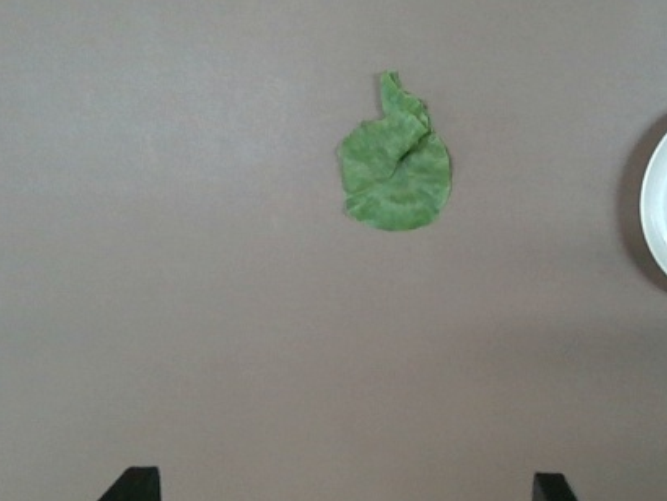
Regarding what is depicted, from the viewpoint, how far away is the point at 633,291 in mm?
583

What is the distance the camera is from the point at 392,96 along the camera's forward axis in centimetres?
57.8

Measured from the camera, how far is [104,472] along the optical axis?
2.171 feet

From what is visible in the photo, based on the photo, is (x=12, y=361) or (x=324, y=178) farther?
(x=12, y=361)

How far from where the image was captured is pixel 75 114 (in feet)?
2.033

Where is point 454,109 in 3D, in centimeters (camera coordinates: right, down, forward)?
(11.3, -13.1, 58.2)

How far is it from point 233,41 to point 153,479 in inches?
20.15

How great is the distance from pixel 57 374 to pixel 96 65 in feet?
1.004

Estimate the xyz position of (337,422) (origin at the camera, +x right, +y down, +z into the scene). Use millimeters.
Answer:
(5, 172, 629)

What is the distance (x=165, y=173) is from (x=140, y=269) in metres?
0.097

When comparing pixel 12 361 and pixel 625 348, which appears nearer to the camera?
pixel 625 348

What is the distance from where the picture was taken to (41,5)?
0.611 metres

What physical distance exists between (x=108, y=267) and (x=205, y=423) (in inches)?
7.18

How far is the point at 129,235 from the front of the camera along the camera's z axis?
62.8 cm

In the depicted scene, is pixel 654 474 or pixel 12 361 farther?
pixel 12 361

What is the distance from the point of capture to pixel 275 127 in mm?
601

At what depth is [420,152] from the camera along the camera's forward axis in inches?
22.88

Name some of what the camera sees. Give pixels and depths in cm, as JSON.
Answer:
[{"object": "lettuce", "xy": [394, 165], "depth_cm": 58.3}]
